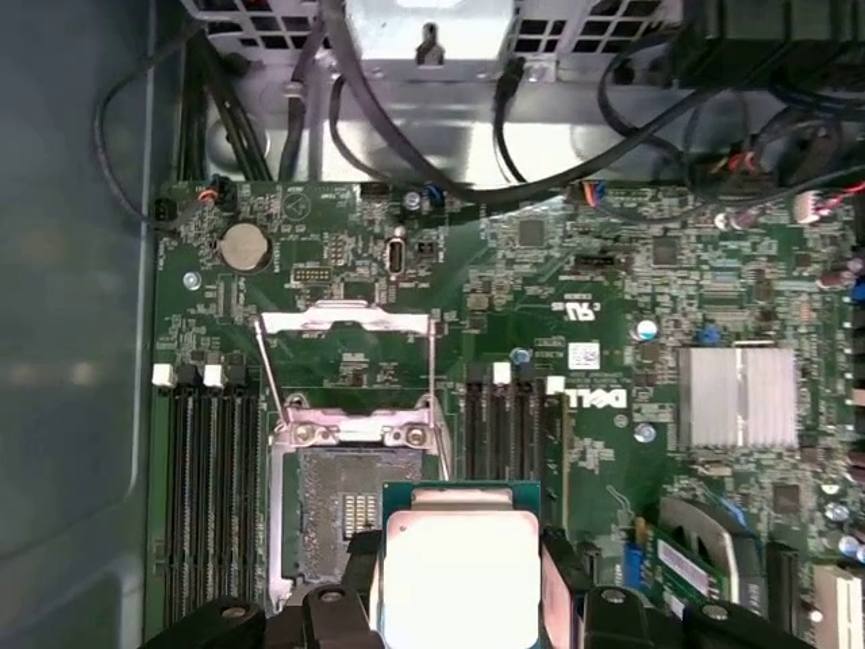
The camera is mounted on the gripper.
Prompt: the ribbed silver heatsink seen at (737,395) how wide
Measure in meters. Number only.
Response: 0.048

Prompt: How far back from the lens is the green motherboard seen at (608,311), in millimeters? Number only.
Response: 231

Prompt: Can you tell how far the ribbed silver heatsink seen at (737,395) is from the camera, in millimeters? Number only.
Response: 217

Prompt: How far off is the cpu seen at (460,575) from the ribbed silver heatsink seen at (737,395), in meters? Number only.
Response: 0.144

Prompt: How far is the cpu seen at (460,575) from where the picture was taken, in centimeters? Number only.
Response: 14.5

